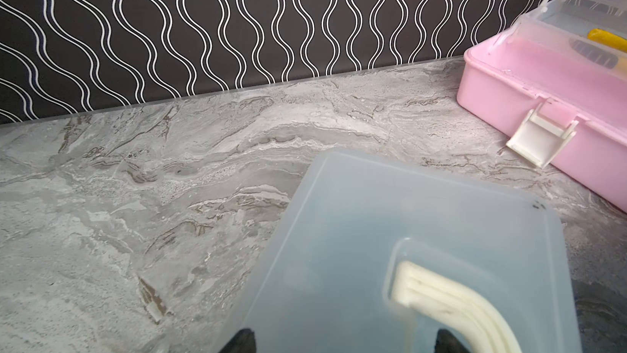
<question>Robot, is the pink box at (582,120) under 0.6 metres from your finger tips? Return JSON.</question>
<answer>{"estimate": true}</answer>
